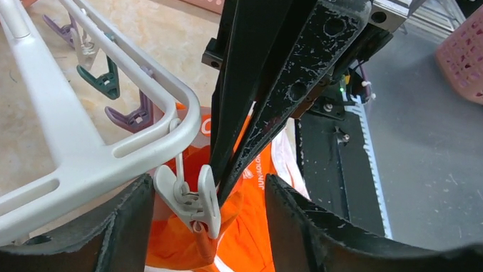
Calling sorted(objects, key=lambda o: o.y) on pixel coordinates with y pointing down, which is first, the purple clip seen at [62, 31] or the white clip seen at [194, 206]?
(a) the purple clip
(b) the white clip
a
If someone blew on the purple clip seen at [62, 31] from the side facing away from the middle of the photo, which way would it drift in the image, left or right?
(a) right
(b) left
a
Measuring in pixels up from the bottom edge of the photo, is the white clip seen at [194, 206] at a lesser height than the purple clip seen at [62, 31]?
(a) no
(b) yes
b
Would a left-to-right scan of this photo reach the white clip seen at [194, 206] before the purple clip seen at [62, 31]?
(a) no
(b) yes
a
